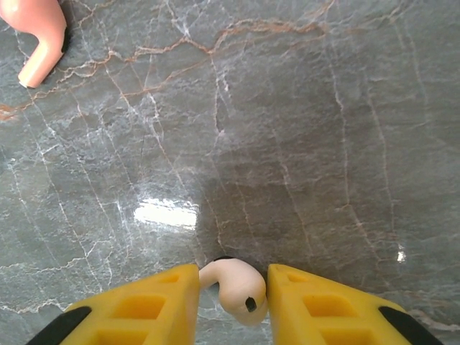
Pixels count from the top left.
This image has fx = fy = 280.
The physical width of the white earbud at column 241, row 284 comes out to 15 millimeters.
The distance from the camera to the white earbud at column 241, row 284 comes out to 85 millimeters.
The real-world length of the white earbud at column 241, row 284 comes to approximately 24 millimeters.
